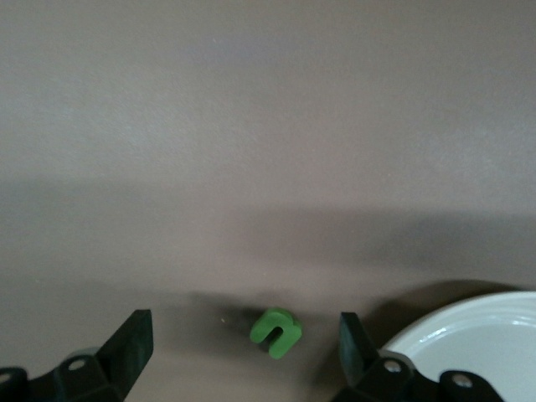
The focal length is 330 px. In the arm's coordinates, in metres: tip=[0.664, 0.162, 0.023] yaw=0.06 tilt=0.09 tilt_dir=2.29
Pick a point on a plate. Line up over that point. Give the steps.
Plate: pixel (482, 335)
Where the gripper would land: (254, 301)
Gap right in the image ≈ 0.127 m
Gap up in the image ≈ -0.016 m
Image right, in the arm's axes = (cos(yaw), sin(yaw)) = (cos(0.06), sin(0.06)) = (0.998, 0.060)
Image up, in the arm's axes = (-sin(yaw), cos(yaw)) = (-0.060, 0.998)
Move = gap right · image right + gap up · image up = 0.127 · (0.998, 0.060) + (-0.016) · (-0.060, 0.998) = (0.128, -0.008) m
Target = tip + move = (0.664, 0.162) + (0.128, -0.008) = (0.792, 0.154) m
Length of the move = √(0.128² + (-0.008)²) = 0.128 m
Already lined up (within 0.02 m)? 0.128 ≥ 0.02, so no
